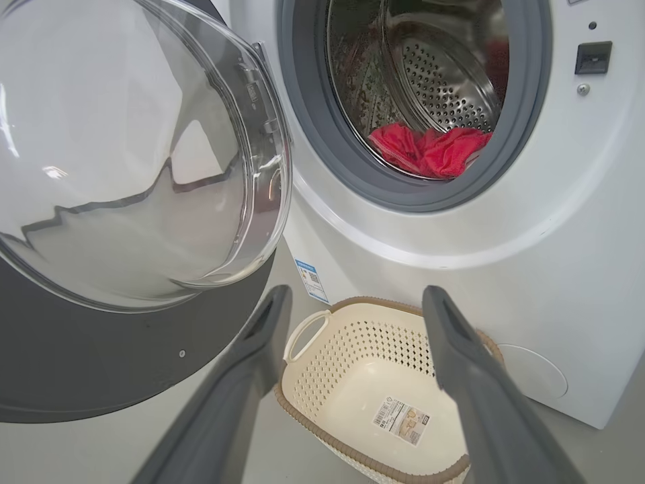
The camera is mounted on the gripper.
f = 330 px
1. Need the farther of the surface at x=557, y=403 and the surface at x=482, y=117 from the camera.
the surface at x=482, y=117
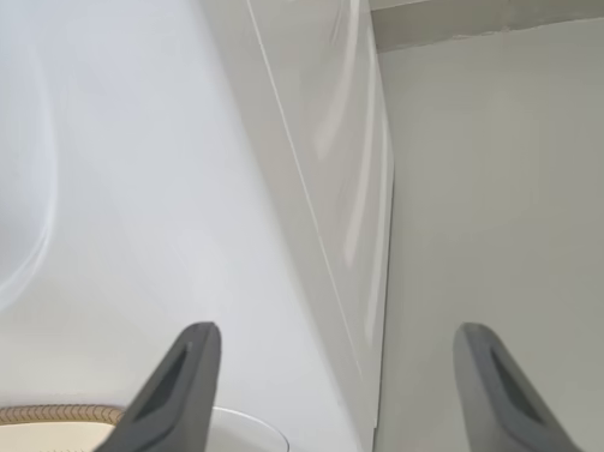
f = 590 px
2. Need the farther of the surface at x=261, y=220 and the surface at x=333, y=204 from the camera.
the surface at x=333, y=204
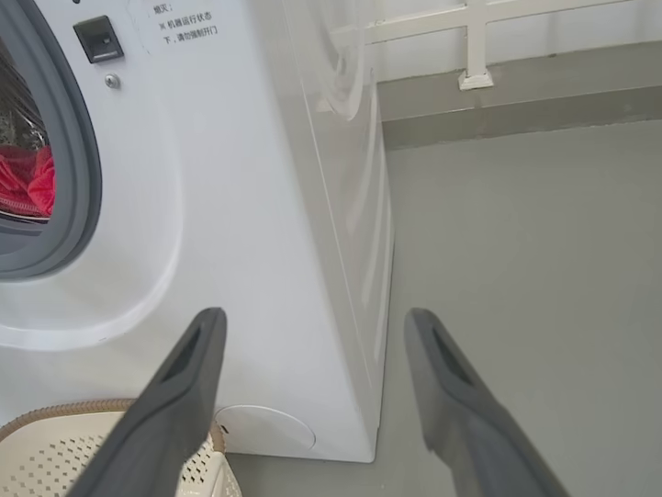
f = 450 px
3. Need the farther of the surface at x=616, y=44 and the surface at x=325, y=265 from the camera.
the surface at x=616, y=44
